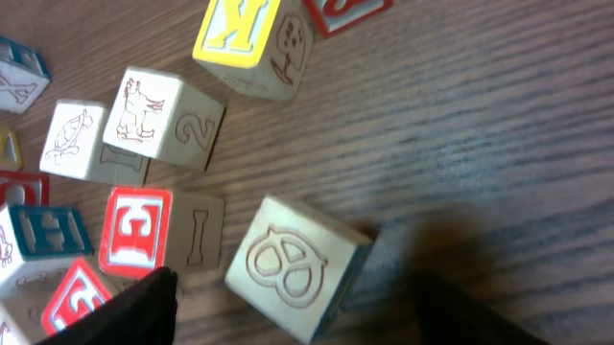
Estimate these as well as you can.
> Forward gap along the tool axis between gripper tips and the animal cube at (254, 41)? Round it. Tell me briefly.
4 cm or so.
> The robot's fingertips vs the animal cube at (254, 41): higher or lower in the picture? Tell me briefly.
The robot's fingertips are lower in the picture.
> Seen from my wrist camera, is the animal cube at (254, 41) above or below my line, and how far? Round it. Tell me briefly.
It's 7 cm up.
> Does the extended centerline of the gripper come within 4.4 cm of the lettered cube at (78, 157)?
No.
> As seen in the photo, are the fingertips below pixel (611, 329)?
No.
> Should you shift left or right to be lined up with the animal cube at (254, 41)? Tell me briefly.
Left for the animal cube at (254, 41).
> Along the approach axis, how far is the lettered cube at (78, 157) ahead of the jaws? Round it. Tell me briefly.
Something like 4 cm.
